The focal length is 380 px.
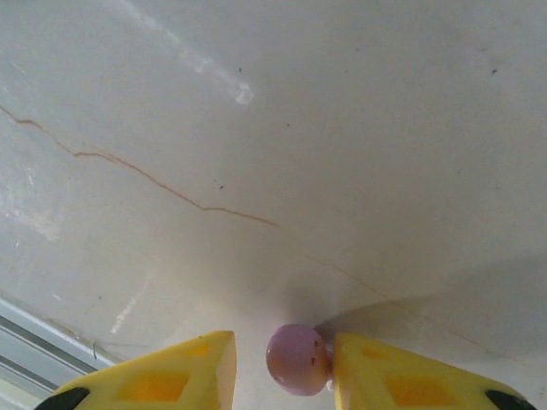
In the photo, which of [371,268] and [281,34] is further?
[371,268]

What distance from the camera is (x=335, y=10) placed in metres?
0.06

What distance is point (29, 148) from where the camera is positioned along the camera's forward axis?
8.6cm

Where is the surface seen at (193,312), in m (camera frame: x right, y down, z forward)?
(-0.023, 0.030, 0.105)

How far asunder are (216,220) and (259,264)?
0.049 ft

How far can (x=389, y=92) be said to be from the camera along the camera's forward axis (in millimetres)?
62

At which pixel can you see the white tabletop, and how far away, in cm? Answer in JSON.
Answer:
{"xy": [357, 128], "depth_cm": 6.6}

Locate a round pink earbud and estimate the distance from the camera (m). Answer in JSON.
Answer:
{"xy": [298, 358], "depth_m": 0.088}

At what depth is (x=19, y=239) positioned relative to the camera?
10.5 centimetres

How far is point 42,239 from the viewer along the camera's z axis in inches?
4.06

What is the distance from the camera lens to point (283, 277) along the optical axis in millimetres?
90

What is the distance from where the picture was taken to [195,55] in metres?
0.07

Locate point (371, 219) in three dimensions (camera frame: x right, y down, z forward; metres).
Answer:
(0.020, 0.003, 0.076)

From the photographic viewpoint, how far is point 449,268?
0.256ft

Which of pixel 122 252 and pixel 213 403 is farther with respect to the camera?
pixel 122 252

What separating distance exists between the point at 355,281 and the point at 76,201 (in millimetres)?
70

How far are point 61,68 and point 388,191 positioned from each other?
0.07 m
